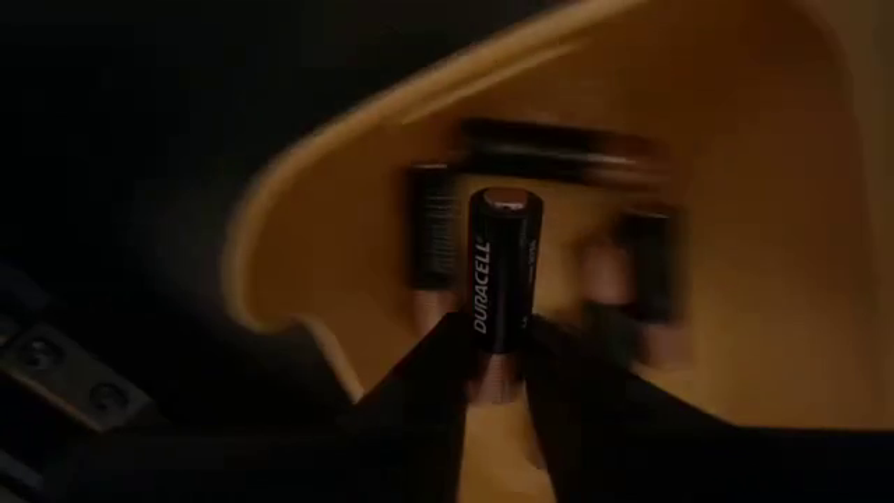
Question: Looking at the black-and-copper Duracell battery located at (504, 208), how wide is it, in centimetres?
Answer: 1.3

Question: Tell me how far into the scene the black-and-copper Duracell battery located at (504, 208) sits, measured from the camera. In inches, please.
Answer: 3.4

